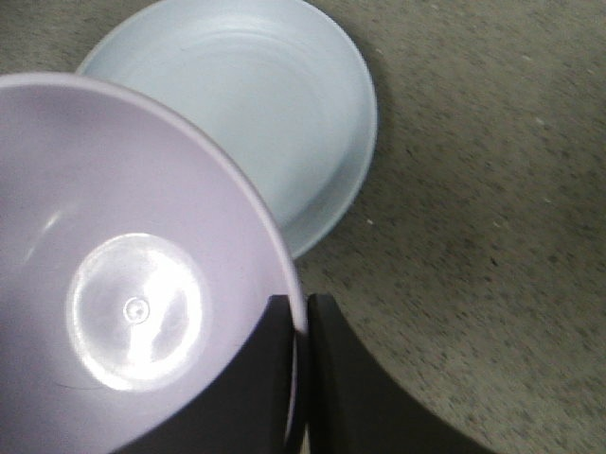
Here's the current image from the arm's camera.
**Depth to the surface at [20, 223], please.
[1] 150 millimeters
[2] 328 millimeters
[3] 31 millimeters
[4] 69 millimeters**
[1]

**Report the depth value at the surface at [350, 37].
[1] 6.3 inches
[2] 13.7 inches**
[2]

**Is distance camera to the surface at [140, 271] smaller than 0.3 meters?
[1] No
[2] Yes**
[2]

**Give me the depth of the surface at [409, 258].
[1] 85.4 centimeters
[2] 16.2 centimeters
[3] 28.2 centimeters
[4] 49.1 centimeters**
[3]

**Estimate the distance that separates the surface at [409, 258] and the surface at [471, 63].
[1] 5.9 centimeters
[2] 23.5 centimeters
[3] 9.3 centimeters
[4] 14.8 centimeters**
[4]

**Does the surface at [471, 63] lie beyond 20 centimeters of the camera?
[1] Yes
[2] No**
[1]

